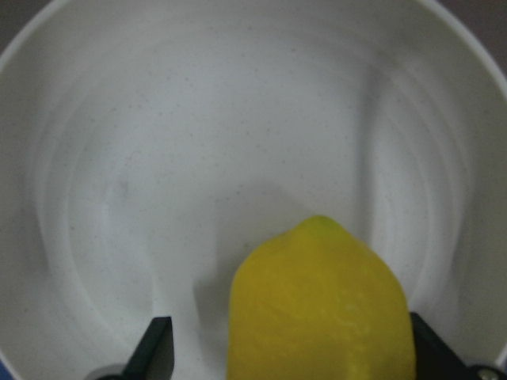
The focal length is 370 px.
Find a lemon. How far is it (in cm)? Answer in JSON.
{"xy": [320, 309], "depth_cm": 9.6}
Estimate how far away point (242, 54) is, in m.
0.130
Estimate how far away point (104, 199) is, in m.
0.146
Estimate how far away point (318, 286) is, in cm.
9.9
